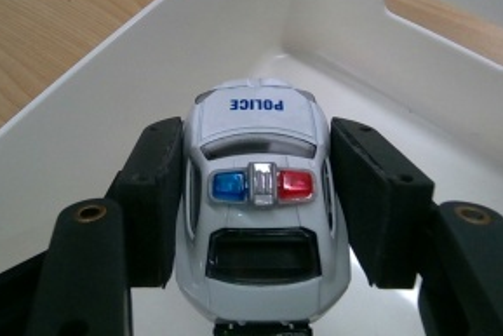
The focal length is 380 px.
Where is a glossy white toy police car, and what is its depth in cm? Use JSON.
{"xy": [261, 235], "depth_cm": 8.3}
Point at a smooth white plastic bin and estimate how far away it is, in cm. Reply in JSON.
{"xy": [274, 13], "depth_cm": 23.0}
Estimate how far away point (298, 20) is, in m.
0.237
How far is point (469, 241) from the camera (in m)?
0.061
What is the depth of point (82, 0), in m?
0.310
